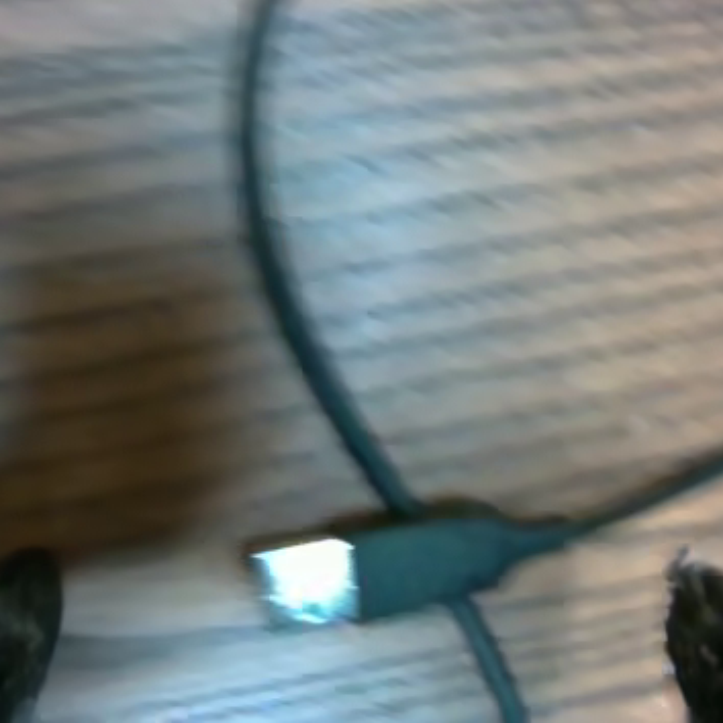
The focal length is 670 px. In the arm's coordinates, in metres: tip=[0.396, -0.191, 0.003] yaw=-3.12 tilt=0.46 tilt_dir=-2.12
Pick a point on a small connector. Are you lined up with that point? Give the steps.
Small connector: pixel (360, 576)
Where the gripper would land: (342, 556)
Offset right in the image ≈ 0.004 m
Offset up in the image ≈ -0.004 m
Image right, in the arm's axes = (cos(yaw), sin(yaw)) = (cos(-3.12), sin(-3.12)) = (-1.000, -0.022)
Image up, in the arm's axes = (-sin(yaw), cos(yaw)) = (0.022, -1.000)
Move = offset right · image right + offset up · image up = 0.004 · (-1.000, -0.022) + (-0.004) · (0.022, -1.000) = (-0.004, 0.004) m
Goal = tip + move = (0.396, -0.191) + (-0.004, 0.004) = (0.392, -0.187) m
Length of the move = √((-0.004)² + 0.004²) = 0.006 m
Lined up (within 0.02 m)? 0.006 < 0.02, so yes
